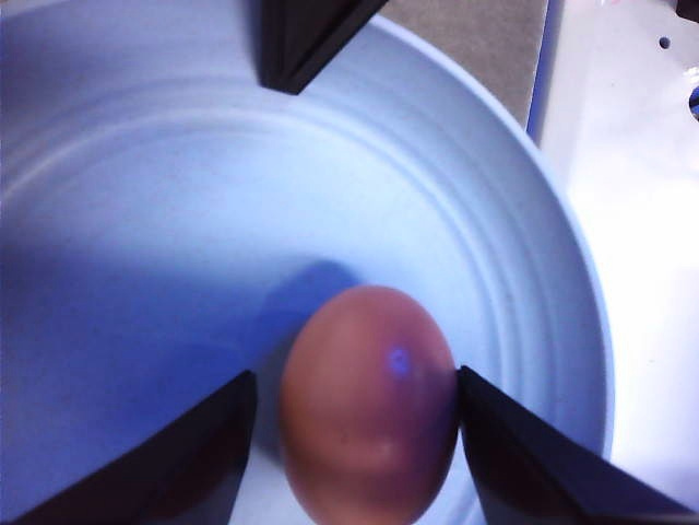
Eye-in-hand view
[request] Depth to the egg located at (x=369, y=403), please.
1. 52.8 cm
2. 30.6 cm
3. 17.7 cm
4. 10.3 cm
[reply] 4
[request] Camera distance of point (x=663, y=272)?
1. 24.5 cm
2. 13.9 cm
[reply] 1
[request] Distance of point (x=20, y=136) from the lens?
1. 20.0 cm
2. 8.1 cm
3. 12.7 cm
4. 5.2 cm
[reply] 3
